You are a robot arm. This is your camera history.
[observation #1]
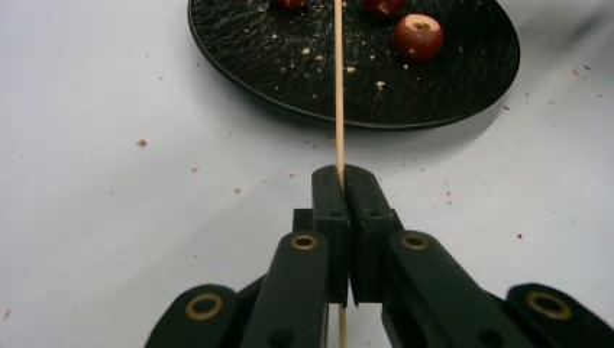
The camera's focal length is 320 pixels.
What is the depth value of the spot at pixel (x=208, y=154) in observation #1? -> It's roughly 15.7 cm from the lens.
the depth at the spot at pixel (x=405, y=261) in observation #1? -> It's 6.4 cm away.
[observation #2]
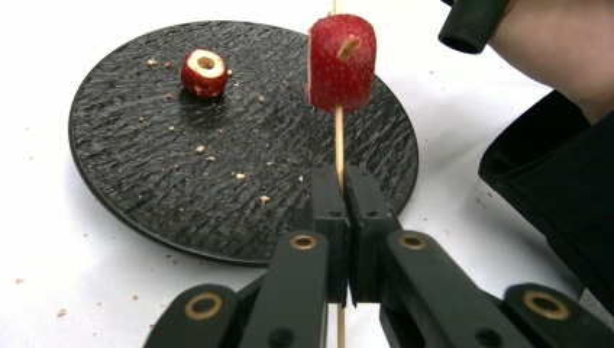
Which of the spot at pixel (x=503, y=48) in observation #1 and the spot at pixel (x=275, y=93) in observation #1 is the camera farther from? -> the spot at pixel (x=503, y=48) in observation #1
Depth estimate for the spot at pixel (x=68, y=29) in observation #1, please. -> About 19.9 cm from the camera.
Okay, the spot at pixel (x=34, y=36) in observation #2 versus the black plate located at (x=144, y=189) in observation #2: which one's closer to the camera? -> Closer: the black plate located at (x=144, y=189) in observation #2
